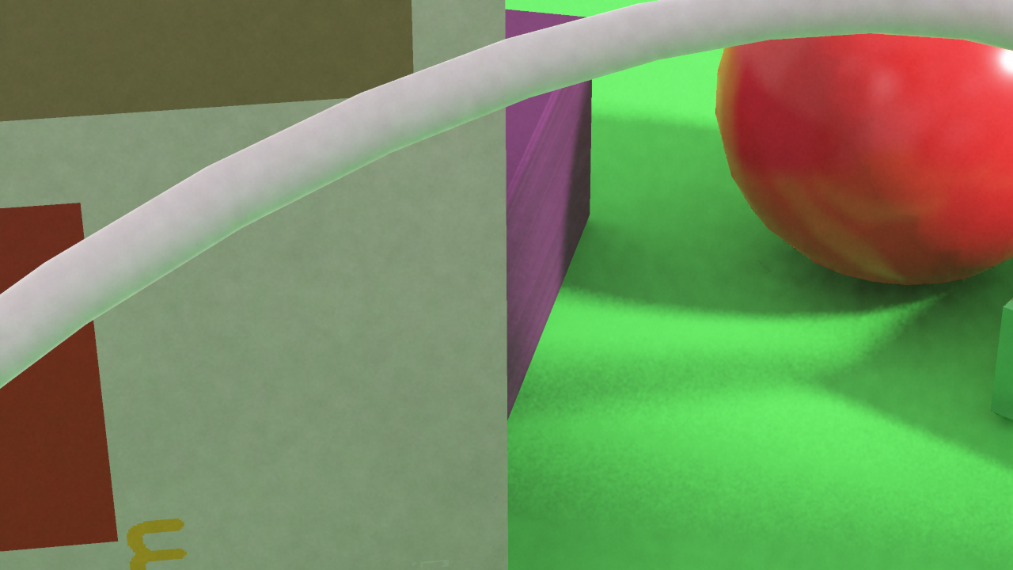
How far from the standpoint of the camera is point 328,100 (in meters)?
0.361

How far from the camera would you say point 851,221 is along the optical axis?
1.622 feet

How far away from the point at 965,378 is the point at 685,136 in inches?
4.47

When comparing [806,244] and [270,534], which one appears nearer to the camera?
[270,534]

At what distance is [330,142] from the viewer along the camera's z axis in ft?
0.952

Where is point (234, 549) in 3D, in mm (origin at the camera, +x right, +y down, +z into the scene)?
(-44, 43, 402)

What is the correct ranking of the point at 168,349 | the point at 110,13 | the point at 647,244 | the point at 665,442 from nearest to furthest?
the point at 110,13 < the point at 168,349 < the point at 665,442 < the point at 647,244

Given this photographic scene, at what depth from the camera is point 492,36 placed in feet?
1.177

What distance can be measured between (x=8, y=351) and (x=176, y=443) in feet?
0.422

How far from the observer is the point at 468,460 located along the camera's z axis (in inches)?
15.69

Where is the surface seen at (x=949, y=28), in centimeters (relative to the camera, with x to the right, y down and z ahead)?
(6.7, -3.9, 37.1)

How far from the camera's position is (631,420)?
485 mm

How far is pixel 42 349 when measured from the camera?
265 mm

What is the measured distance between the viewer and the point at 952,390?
1.619 ft

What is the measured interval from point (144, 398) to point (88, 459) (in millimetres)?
14

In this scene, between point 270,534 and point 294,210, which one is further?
point 270,534

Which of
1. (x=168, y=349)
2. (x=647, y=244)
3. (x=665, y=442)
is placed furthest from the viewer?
(x=647, y=244)

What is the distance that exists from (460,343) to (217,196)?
111mm

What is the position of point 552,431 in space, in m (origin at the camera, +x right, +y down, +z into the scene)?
(0.009, 0.029, 0.482)

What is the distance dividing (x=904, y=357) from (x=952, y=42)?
66mm

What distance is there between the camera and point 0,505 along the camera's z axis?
391 mm

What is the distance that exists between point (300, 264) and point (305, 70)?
0.109ft
